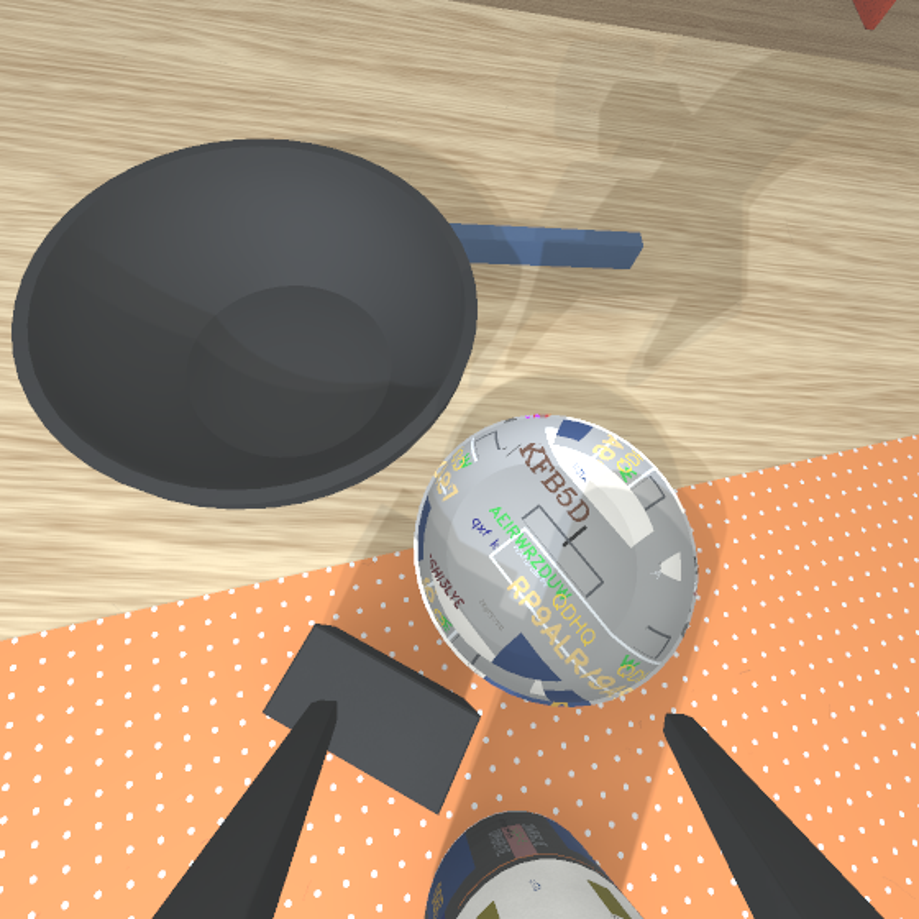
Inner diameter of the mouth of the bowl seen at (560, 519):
11 centimeters
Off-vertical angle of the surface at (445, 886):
0 deg
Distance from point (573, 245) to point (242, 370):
19 centimeters
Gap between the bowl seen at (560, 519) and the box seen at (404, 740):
1 centimeter
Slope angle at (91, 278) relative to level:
69 deg
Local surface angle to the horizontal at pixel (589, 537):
0 deg
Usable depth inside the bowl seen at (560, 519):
2 centimeters
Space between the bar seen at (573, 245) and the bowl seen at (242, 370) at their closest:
2 centimeters
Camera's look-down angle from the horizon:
69 deg
